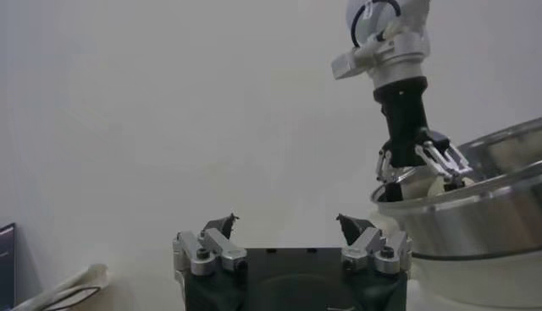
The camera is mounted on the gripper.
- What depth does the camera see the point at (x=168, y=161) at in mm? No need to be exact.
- 696 millimeters
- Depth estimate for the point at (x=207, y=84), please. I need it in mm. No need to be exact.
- 689 millimeters
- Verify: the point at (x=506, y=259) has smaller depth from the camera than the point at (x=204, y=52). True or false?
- true
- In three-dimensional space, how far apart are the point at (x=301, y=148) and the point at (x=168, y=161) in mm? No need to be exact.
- 333 millimeters
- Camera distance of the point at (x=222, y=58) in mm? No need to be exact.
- 686 millimeters
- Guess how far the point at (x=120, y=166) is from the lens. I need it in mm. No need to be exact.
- 702 millimeters
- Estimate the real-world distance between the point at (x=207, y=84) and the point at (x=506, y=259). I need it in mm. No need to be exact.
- 636 millimeters
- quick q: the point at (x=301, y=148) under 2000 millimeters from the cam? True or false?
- true
